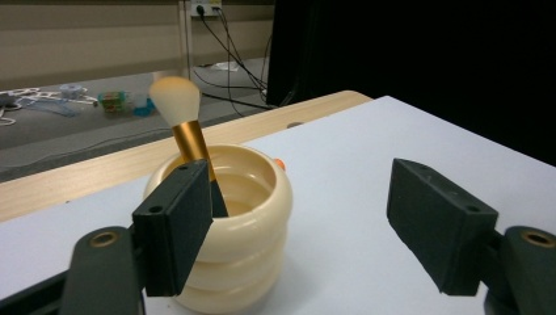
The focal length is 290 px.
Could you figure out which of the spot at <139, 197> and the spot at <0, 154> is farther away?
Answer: the spot at <0, 154>
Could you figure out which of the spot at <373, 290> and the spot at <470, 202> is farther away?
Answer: the spot at <373, 290>
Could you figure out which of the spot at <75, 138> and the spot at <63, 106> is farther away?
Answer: the spot at <63, 106>
